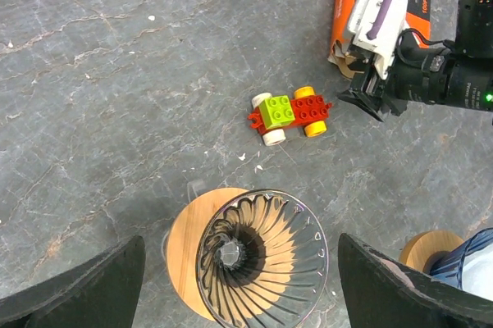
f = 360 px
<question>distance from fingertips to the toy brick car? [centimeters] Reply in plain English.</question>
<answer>Distance is 29.2 cm.</answer>
